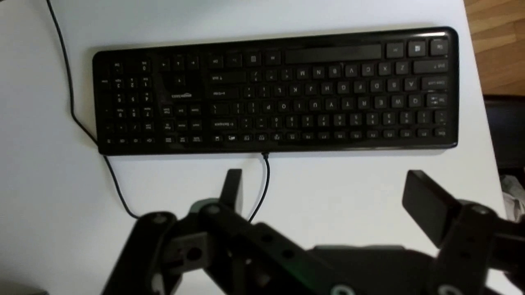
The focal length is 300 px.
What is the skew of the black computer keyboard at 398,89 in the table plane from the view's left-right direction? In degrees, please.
2
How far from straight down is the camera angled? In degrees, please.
11
